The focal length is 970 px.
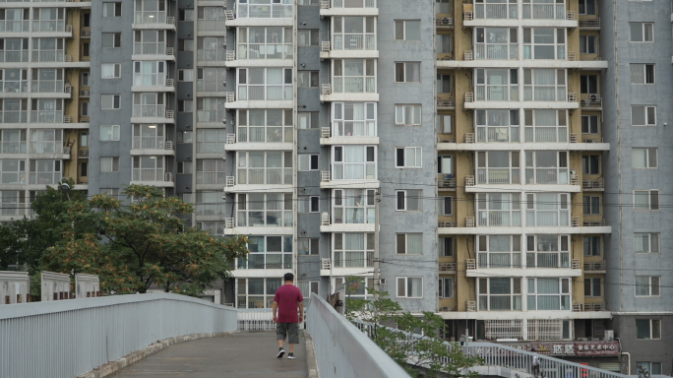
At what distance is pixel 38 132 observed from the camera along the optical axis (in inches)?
3066

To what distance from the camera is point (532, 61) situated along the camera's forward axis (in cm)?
6569

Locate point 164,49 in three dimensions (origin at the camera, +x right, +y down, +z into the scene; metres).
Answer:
(-13.21, -10.71, 75.00)

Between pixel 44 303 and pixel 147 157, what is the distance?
213ft

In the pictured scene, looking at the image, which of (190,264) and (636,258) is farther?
(636,258)

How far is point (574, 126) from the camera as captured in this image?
66875mm

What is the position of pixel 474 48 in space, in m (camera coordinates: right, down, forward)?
(9.38, -9.51, 66.12)

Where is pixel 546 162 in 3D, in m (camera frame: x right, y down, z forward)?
(14.17, -1.76, 65.75)

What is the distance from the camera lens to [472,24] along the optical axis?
215 feet

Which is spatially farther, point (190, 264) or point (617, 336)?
point (617, 336)

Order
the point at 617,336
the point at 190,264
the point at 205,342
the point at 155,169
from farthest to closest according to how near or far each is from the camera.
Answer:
the point at 155,169 > the point at 617,336 > the point at 190,264 > the point at 205,342

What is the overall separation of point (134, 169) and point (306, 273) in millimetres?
18742

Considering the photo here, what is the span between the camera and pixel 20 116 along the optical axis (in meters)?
78.0

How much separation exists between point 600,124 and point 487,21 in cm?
1107

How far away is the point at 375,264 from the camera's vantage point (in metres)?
60.2

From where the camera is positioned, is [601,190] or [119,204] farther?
[601,190]

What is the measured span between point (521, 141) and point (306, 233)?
1579 cm

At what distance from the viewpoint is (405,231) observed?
62.6m

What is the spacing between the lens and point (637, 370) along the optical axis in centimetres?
6291

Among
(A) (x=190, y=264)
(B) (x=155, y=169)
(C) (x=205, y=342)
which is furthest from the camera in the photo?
(B) (x=155, y=169)

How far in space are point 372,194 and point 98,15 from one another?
28170 millimetres

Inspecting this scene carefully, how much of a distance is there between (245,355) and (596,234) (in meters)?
50.0

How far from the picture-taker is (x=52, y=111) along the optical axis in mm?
77938
